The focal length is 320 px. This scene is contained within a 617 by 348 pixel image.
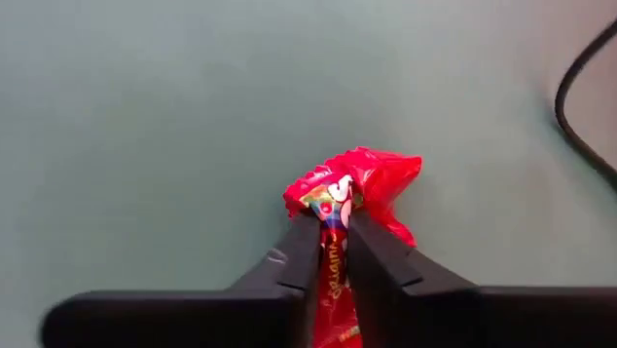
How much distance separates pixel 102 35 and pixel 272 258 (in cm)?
9.1

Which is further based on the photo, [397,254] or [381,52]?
[381,52]

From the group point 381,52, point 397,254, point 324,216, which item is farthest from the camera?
point 381,52

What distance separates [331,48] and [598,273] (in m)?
0.16

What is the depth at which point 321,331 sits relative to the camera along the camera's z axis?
0.330ft

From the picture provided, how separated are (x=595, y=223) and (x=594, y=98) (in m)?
0.06

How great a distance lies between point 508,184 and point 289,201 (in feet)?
0.32

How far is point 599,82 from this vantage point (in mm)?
142

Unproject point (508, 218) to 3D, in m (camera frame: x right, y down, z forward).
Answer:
(0.086, 0.019, 0.136)

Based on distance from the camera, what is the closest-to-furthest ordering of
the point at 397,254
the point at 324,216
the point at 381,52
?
the point at 397,254 < the point at 324,216 < the point at 381,52

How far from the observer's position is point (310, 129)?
0.383 feet

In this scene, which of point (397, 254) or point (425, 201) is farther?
point (425, 201)

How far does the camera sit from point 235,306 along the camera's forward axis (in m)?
0.03

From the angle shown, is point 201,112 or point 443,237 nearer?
point 201,112

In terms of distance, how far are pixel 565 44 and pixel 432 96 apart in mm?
69

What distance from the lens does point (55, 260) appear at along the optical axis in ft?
0.34

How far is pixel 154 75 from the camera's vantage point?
10.5 centimetres

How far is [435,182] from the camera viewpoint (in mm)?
128

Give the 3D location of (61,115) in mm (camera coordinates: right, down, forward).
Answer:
(-78, -19, 100)

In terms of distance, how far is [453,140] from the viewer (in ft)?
0.42

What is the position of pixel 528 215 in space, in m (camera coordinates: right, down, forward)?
(0.096, 0.018, 0.138)

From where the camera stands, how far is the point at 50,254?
102 millimetres

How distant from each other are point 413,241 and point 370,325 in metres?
0.04
